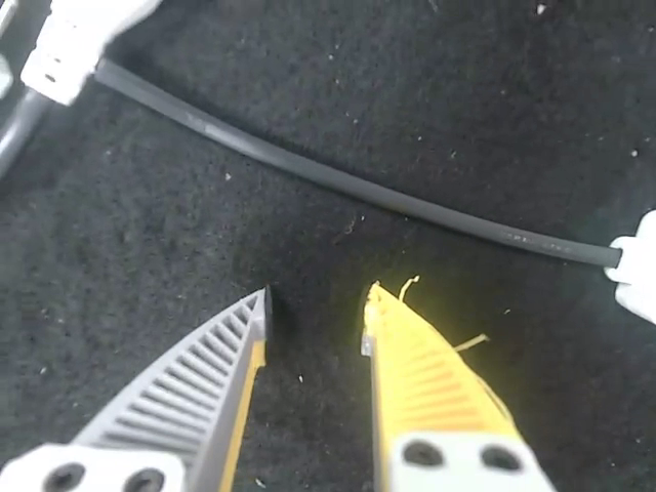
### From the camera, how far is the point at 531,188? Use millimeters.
It's roughly 126 mm from the lens.

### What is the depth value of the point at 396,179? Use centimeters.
12.2 cm, roughly.

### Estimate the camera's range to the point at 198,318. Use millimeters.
It's about 124 mm away.

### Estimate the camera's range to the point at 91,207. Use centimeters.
Estimated at 11.5 cm.

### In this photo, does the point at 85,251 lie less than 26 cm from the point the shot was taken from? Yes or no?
yes

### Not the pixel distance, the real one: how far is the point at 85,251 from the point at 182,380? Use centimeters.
About 4.7 cm.

